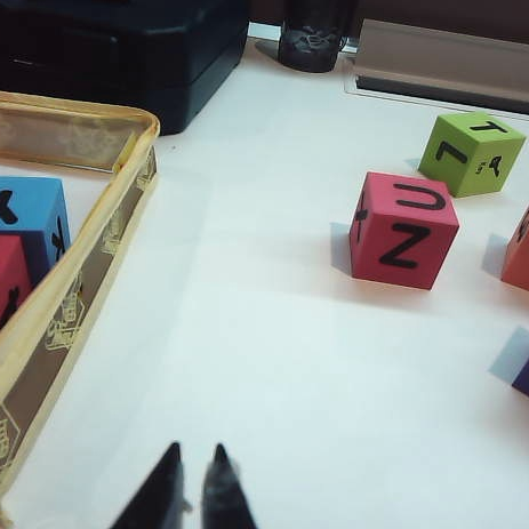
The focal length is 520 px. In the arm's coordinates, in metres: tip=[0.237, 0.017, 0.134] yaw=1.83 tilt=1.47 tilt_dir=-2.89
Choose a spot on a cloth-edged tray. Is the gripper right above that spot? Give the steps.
Cloth-edged tray: at (54, 313)
Going straight down, the gripper lands: below the image
Gap right in the image ~ -0.065 m
Gap up in the image ~ 0.104 m
Image right, in the arm's axes = (cos(yaw), sin(yaw)) = (cos(1.83), sin(1.83)) = (-0.256, 0.967)
Image up, in the arm's axes = (-sin(yaw), cos(yaw)) = (-0.967, -0.256)
Move = gap right * image right + gap up * image up = -0.065 * (-0.256, 0.967) + 0.104 * (-0.967, -0.256) = (-0.084, -0.089) m
Target = tip + move = (0.237, 0.017) + (-0.084, -0.089) = (0.153, -0.072) m
Distance to move = sqrt((-0.084)**2 + (-0.089)**2) = 0.122 m
Lined up (within 0.02 m)? 0.122 >= 0.02, so no
